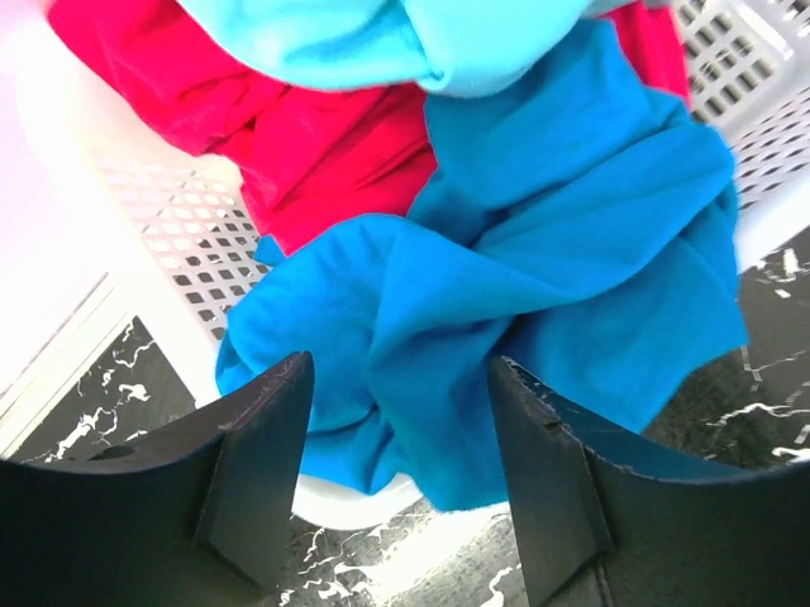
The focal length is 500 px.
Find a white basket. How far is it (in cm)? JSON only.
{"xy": [179, 243], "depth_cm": 24.3}
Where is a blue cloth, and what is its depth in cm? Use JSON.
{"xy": [563, 245], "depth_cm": 17.3}
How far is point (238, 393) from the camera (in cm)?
11.0
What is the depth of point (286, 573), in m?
0.312
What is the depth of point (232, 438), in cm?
8.6
